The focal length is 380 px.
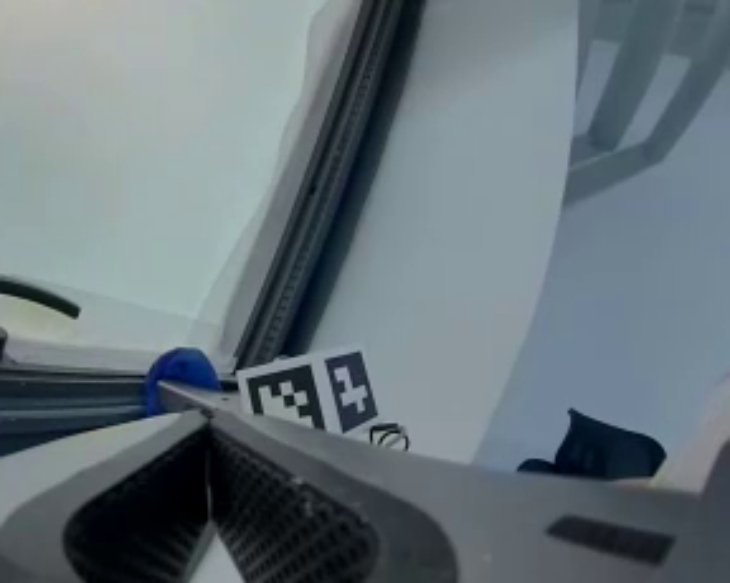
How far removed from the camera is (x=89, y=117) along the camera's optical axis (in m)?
0.231

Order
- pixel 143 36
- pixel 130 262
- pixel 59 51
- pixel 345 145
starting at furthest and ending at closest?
1. pixel 345 145
2. pixel 130 262
3. pixel 143 36
4. pixel 59 51

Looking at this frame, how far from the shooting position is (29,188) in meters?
0.204

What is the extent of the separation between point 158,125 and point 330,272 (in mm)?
318

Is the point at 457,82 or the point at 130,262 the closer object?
the point at 130,262

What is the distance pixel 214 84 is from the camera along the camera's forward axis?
13.65 inches

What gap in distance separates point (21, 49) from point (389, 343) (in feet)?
1.684

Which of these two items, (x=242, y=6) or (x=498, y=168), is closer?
(x=242, y=6)

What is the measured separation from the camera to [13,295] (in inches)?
7.87

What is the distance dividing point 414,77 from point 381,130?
0.110m

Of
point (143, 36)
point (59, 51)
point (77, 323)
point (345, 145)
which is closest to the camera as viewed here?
point (59, 51)

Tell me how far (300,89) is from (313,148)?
0.085 m

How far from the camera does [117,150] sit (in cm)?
26.8

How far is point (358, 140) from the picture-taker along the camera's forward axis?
541 millimetres

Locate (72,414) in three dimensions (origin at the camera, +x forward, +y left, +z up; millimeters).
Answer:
(241, 217, -110)

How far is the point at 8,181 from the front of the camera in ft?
0.611

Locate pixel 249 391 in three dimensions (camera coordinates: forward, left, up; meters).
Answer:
(0.273, 0.079, -0.075)

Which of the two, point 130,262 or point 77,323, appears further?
point 130,262

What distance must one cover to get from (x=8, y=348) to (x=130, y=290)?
0.462 ft

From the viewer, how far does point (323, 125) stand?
1.739ft

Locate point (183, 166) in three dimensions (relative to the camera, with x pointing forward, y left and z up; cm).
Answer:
(34.8, 18.0, 12.9)

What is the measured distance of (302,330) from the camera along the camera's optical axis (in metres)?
0.547

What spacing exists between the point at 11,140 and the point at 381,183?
18.72 inches
